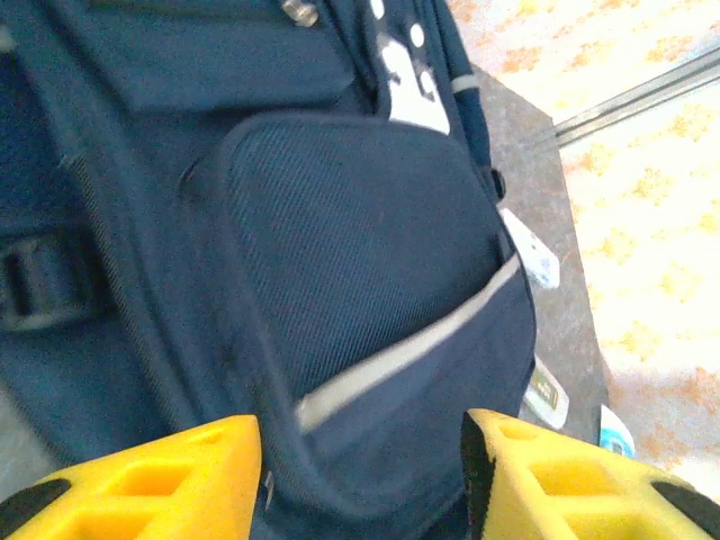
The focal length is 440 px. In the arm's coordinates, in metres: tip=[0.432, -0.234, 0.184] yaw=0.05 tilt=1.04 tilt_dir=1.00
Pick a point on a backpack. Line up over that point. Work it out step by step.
Backpack: pixel (253, 227)
Going straight down, the gripper lands at: (219, 431)
Error right in the picture ≈ 0.007 m
Error up in the picture ≈ 0.072 m
Picture right, in the arm's axes = (cos(yaw), sin(yaw)) = (cos(0.05), sin(0.05)) = (0.999, 0.050)
Picture up, in the arm's axes = (-sin(yaw), cos(yaw)) = (-0.050, 0.999)
Move = error right × picture right + error up × picture up = 0.007 × (0.999, 0.050) + 0.072 × (-0.050, 0.999) = (0.003, 0.072) m
New position = tip + move = (0.432, -0.234) + (0.003, 0.072) = (0.435, -0.162) m
Length of the move = √(0.003² + 0.072²) = 0.072 m
Lined up to begin with (within 0.02 m)? 0.072 ≥ 0.02, so no
